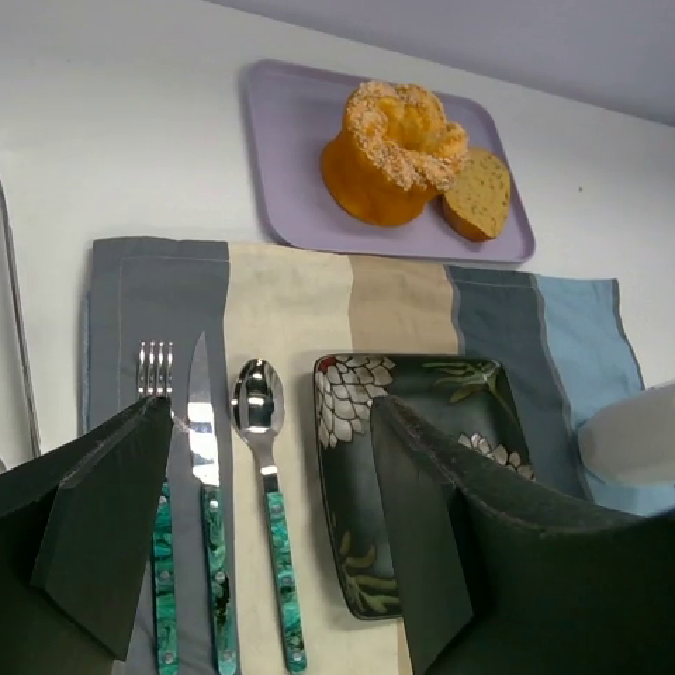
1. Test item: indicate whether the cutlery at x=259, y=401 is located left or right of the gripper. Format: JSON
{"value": "left"}
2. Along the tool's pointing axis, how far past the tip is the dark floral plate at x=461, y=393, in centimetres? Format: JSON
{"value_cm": 18.5}
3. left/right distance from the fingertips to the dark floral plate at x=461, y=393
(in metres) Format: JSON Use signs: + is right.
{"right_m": 0.155}
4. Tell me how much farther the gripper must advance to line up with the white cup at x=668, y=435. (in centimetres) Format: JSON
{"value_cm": 12.9}
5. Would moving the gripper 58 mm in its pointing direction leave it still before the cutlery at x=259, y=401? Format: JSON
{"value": true}
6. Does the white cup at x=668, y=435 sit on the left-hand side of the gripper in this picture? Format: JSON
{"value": false}
